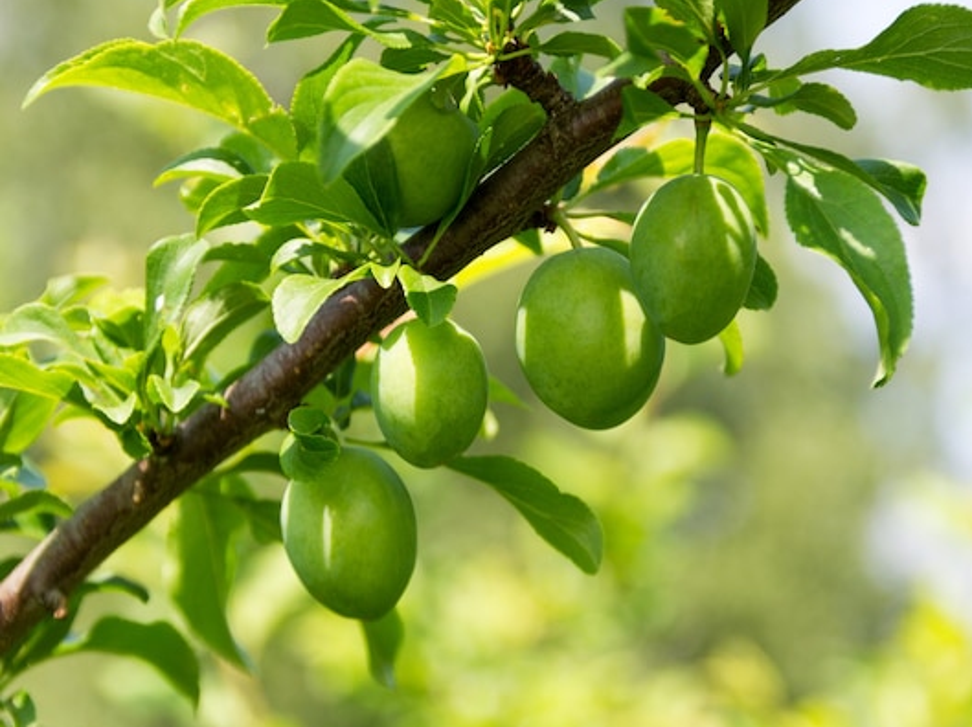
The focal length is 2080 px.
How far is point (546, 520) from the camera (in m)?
0.45
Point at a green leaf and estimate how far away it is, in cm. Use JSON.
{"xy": [179, 83], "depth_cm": 42.4}
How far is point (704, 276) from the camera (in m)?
0.39
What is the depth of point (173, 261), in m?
0.44
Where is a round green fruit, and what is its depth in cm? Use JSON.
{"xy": [587, 338], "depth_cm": 39.7}
